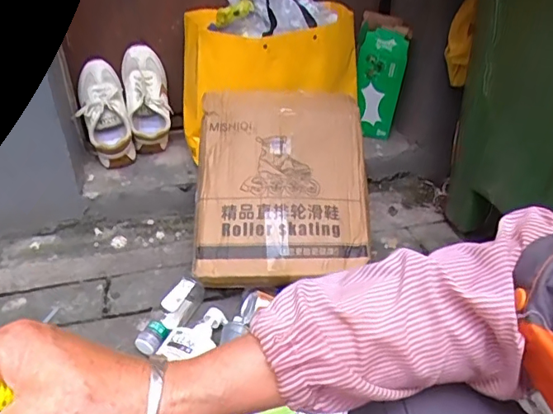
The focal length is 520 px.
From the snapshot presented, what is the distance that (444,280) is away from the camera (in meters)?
0.317

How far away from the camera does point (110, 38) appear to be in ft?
4.124

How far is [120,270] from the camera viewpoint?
111.4 cm

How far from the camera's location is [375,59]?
1255 millimetres

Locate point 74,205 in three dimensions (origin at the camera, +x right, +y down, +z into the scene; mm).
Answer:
(-443, -3, 1151)

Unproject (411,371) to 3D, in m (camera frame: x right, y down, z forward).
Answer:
(0.081, 0.098, 0.313)

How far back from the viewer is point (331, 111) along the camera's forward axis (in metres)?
1.054

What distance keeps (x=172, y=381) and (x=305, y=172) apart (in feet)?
2.514

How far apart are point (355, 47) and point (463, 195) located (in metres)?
0.421

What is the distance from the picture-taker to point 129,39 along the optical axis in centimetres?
125.5

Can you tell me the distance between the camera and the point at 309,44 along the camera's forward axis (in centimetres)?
107.9

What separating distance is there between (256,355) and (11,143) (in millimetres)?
983

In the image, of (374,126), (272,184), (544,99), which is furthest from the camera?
(374,126)

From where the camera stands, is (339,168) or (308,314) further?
(339,168)

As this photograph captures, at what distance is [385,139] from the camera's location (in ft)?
4.428

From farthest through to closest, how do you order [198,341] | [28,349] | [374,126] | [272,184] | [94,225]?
1. [374,126]
2. [94,225]
3. [272,184]
4. [198,341]
5. [28,349]

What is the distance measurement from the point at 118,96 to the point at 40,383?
1.022 metres

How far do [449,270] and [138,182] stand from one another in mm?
993

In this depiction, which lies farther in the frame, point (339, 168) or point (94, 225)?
point (94, 225)

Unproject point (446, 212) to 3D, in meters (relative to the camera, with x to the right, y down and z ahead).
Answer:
(0.404, 0.013, 1.242)

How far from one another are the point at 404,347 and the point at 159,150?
106.3 cm

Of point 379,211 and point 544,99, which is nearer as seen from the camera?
point 544,99

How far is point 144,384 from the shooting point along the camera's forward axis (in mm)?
280
